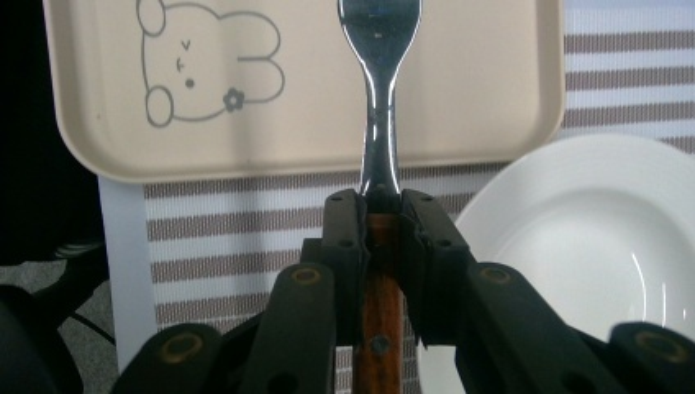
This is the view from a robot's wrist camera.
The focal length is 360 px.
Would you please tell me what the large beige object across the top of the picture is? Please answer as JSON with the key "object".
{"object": "a tray with rounded corners and a rabbit drawing on it"}
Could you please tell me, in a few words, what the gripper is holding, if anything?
A metal utensil with a brown handle
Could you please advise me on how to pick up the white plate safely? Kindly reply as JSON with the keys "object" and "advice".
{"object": "white plate", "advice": "Grip it gently by the rim, keep it level, and avoid knocking it in case it is breakable."}
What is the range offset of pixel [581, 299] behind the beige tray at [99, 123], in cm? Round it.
4 centimeters
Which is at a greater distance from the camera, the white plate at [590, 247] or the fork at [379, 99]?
The white plate
